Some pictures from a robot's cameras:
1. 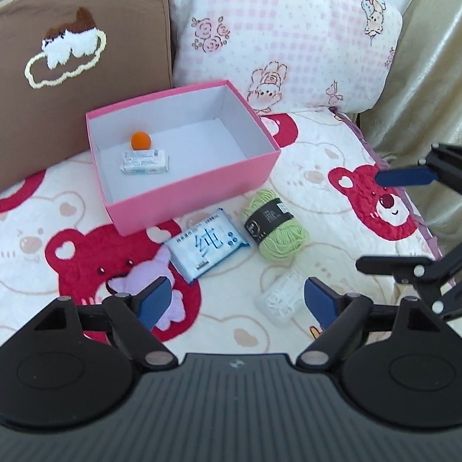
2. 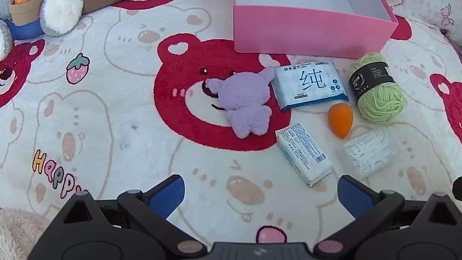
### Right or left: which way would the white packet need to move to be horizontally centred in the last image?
left

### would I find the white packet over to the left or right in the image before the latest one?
left

